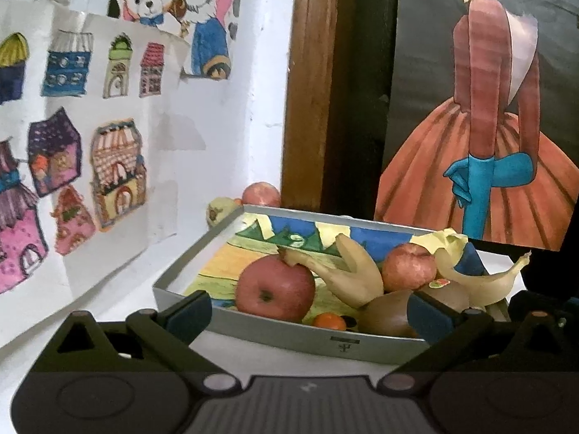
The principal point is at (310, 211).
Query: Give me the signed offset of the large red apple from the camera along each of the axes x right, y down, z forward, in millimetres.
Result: (-26, 59, 245)
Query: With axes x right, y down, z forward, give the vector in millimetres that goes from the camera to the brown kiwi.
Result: (66, 80, 240)
